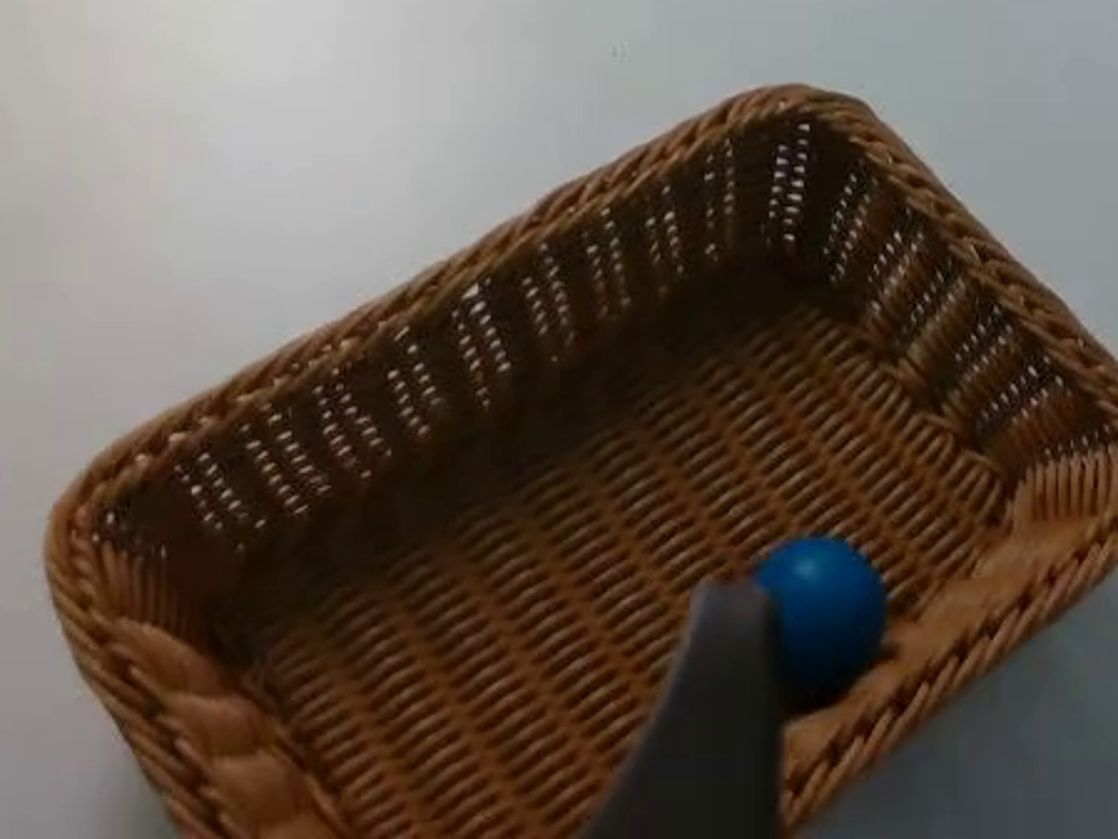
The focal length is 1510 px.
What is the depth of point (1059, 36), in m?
0.638
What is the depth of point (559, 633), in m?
0.474
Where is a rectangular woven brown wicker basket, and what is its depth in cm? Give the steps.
Position in the image: (372, 591)
Opposite edges: (166, 798), (1048, 294)
Size in the image = √((1048 - 166)² + (798 - 294)²) = 1016 px
Actual size ≈ 29.6 cm
Depth = focal length × actual size / size in the image = 1510 × 29.6 / 1016 = 44.0 cm
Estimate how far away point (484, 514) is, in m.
0.493
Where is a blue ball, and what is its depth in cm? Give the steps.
Position in the image: (825, 588)
Opposite edges: (807, 539), (847, 685)
Size in the image = √((847 - 807)² + (685 - 539)²) = 151 px
Actual size ≈ 4.4 cm
Depth = focal length × actual size / size in the image = 1510 × 4.4 / 151 = 44.0 cm
